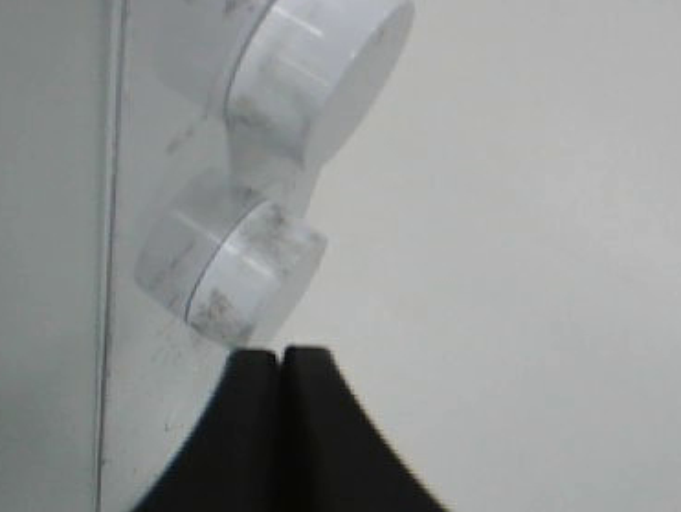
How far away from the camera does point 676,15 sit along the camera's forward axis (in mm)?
546

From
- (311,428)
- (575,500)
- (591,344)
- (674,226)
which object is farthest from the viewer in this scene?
(674,226)

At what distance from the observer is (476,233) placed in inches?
16.32

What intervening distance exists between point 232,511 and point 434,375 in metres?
0.289

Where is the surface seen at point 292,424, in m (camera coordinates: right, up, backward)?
(-0.005, -0.018, -0.098)

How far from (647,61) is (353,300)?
24.9 centimetres

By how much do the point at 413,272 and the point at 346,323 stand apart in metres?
0.042

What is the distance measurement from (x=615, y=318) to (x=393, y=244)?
9.9 cm

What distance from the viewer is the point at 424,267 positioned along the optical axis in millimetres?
397

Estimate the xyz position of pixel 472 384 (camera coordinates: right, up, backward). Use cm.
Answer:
(5.1, -5.0, -36.7)

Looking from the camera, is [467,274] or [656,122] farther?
[656,122]

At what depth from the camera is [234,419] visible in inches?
3.82

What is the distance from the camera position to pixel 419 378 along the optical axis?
363 millimetres

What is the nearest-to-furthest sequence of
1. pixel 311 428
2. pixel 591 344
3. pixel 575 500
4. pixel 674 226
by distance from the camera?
pixel 311 428, pixel 575 500, pixel 591 344, pixel 674 226

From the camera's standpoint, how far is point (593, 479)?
353mm

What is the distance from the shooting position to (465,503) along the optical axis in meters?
0.336

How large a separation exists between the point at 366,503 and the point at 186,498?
0.052ft

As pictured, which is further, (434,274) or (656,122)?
(656,122)

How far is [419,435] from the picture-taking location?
0.348 m

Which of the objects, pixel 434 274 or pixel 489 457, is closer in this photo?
pixel 489 457

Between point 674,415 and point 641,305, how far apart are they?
52 mm

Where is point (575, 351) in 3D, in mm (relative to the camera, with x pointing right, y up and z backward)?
(96, -39, -387)

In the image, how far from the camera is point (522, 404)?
0.366 m
